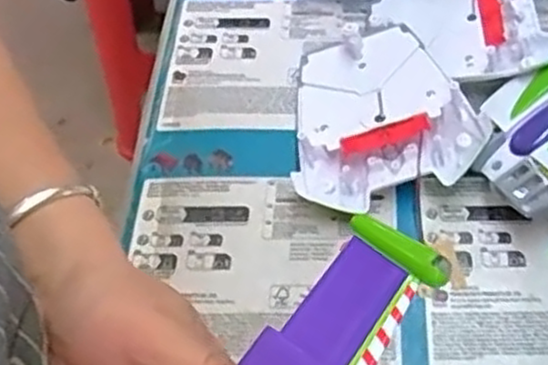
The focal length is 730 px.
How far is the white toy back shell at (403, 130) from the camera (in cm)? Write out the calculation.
Edge pixels: (296, 126), (491, 126)
Real size ~ 10.8 cm
Size in the image = 491 - 296 = 195 px
Depth = focal length * real size / size in the image = 730 * 10.8 / 195 = 40.4 cm
